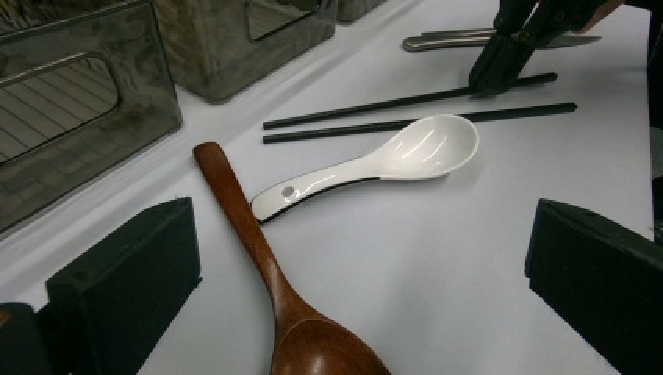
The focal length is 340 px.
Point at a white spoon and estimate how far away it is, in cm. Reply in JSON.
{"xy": [432, 147], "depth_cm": 20.1}
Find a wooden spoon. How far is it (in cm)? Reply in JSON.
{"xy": [318, 347], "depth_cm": 12.3}
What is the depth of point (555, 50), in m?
0.330
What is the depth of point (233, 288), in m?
0.147
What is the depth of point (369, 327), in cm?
14.0
